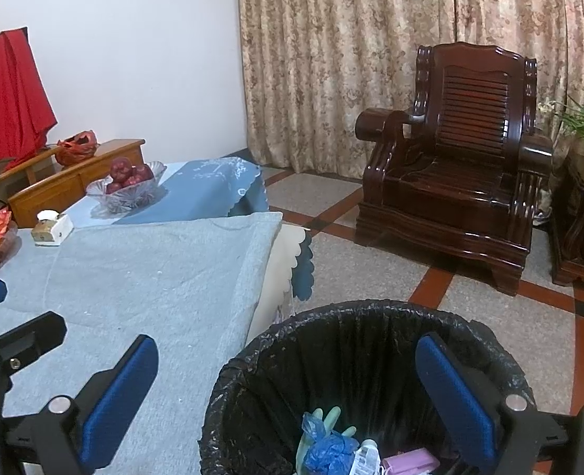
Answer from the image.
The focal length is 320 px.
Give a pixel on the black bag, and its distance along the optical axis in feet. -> column 370, row 327, 1.3 feet
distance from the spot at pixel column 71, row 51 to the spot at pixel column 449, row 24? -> 7.3 feet
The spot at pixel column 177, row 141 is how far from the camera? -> 7.3 feet
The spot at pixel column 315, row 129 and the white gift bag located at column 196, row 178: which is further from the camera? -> not found
